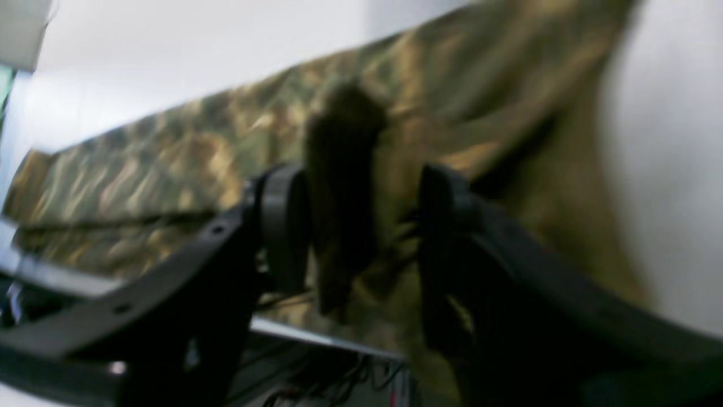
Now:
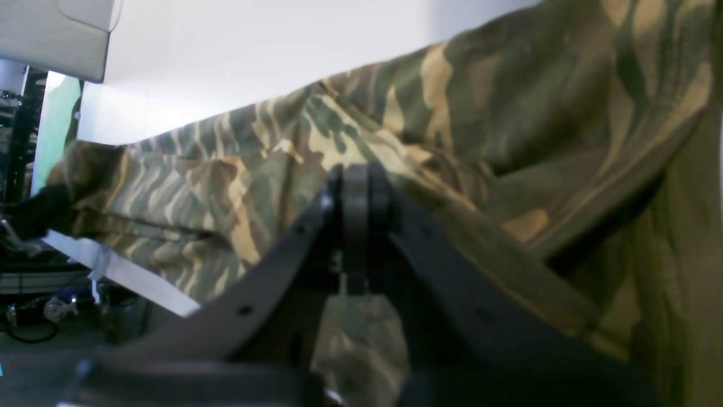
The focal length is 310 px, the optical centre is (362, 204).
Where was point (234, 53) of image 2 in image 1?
[184, 51]
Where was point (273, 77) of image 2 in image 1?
[226, 73]
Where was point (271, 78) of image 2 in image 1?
[224, 74]
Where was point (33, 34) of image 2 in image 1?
out of view
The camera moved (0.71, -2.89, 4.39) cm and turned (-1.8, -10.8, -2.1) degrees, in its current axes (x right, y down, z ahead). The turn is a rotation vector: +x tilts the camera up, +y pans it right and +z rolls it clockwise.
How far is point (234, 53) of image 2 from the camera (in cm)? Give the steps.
Same point in image 1: (184, 51)
Lens distortion: small
With the camera's turn undone = (184, 51) rotated by (1.8, 10.8, 2.1) degrees = (258, 47)
Disparity in x = 258 − 234 = 24 px
Pixels from centre = 258 − 362 = -104 px
Depth = (focal length × move right − pixels from centre × move ahead) ÷ disparity = (310 × 0.71 − (-104) × 4.39) ÷ 24 = (220.1 − (-456.56)) ÷ 24 = 676.66 ÷ 24 = 28.2 cm
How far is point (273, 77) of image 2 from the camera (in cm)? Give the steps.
Same point in image 1: (226, 73)
Lens distortion: small
With the camera's turn undone = (226, 73) rotated by (1.8, 10.8, 2.1) degrees = (294, 66)
Disparity in x = 294 − 273 = 21 px
Pixels from centre = 294 − 362 = -68 px
Depth = (focal length × move right − pixels from centre × move ahead) ÷ disparity = (310 × 0.71 − (-68) × 4.39) ÷ 21 = (220.1 − (-298.52)) ÷ 21 = 518.62 ÷ 21 = 24.7 cm
